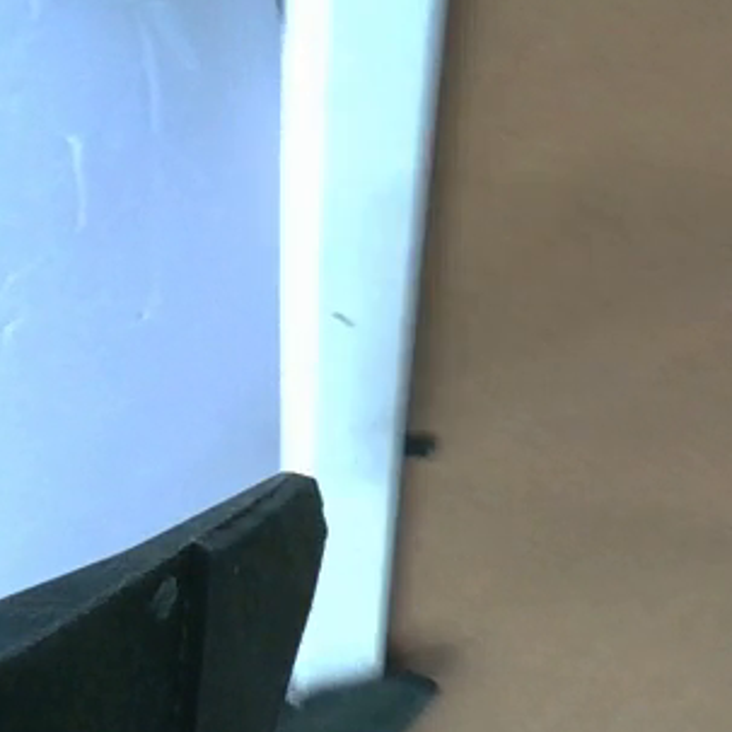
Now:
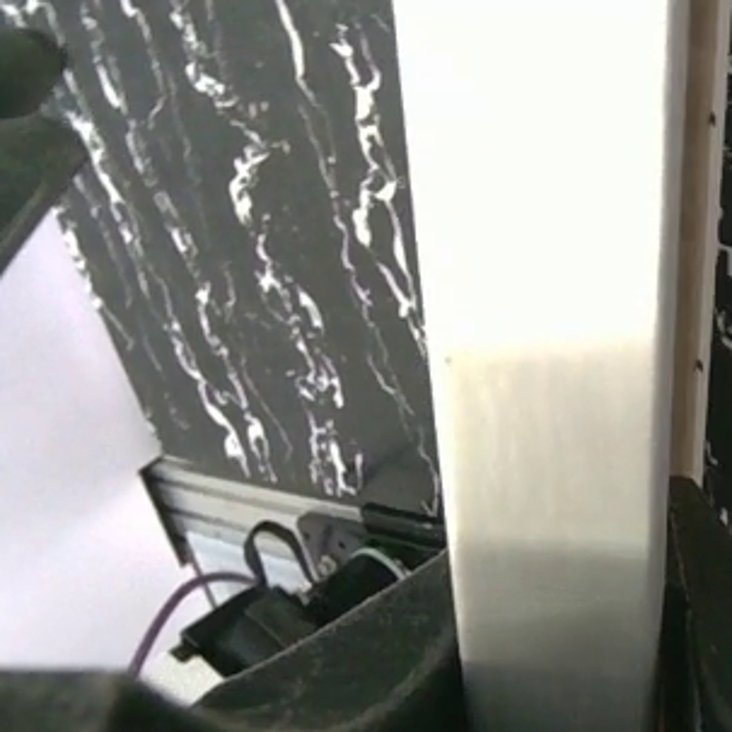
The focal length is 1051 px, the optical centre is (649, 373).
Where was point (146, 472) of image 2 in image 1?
hidden
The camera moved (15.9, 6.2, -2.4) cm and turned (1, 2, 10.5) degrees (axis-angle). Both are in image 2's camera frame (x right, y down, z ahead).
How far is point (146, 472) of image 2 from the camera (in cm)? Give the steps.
In image 1: hidden, so can't triangulate
Depth by eye ≈ 86.3 cm
